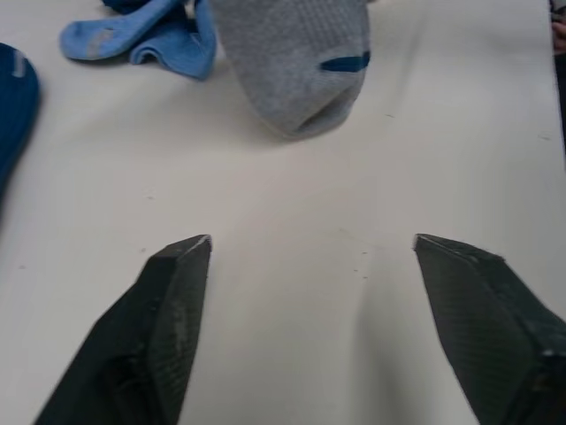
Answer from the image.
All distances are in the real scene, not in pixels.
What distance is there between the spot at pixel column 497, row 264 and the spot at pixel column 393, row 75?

8.5 inches

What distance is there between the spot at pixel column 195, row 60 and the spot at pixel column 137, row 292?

8.4 inches

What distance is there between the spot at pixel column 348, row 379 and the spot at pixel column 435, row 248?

2.1 inches

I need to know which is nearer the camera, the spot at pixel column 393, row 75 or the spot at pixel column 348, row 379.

the spot at pixel column 348, row 379

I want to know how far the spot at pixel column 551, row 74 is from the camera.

10.7 inches

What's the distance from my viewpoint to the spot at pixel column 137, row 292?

2.6 inches

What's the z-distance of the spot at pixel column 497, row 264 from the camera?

2.8 inches

